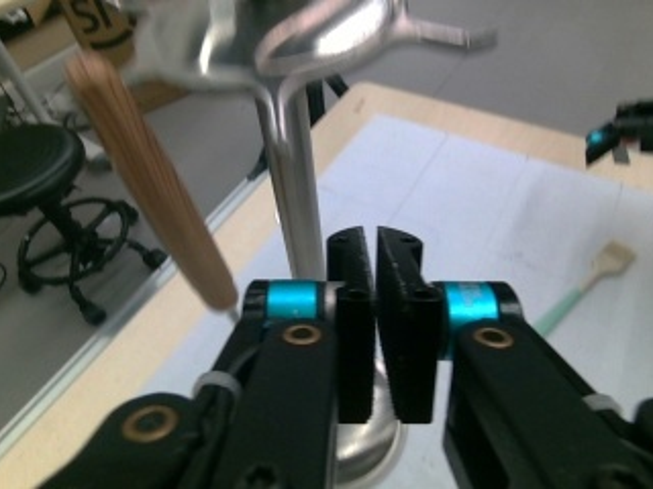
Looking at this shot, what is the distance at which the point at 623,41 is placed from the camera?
193.3 centimetres

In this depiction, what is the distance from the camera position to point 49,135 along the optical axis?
110.9 centimetres

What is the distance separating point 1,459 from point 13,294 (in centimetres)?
109.7

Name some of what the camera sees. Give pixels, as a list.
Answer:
- wooden handle [154,184]

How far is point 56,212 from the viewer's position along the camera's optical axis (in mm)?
1198

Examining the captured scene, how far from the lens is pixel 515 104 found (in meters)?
1.73

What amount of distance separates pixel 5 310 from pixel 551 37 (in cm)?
239.4

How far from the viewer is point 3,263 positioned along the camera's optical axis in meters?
1.43

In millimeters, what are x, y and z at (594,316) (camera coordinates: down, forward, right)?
(80, 484, 295)

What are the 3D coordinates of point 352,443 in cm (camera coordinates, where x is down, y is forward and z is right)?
(18.8, 41.8, 2.4)

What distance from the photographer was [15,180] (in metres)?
1.01

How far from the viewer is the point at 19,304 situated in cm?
132.8

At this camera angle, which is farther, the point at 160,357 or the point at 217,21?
the point at 160,357

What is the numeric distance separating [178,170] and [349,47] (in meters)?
1.63

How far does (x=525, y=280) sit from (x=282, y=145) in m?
0.44

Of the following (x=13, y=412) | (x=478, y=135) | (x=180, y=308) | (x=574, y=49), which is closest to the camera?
(x=180, y=308)

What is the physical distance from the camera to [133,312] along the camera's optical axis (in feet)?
4.19

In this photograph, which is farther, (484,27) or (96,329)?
(484,27)
